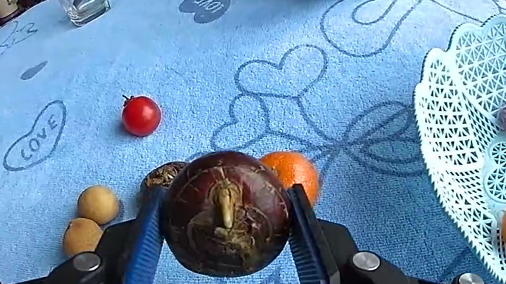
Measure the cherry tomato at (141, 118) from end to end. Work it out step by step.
Physical size ≈ 3.0 cm
Opposite edges: (141, 96), (141, 136)
Size in the image = 136 - 96 = 40 px
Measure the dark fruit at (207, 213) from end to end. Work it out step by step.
Physical size ≈ 3.7 cm
Opposite edges: (164, 213), (289, 213)
Size in the image = 289 - 164 = 125 px
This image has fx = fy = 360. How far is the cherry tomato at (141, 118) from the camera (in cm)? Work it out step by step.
Depth = focal length * physical size / size in the image = 360 * 3.0 / 40 = 27.0 cm
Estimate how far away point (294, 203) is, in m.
0.105
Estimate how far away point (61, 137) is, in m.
0.284
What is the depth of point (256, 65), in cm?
29.3
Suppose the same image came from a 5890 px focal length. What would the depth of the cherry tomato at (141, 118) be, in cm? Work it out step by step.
Depth = focal length * physical size / size in the image = 5890 * 3.0 / 40 = 441.8 cm
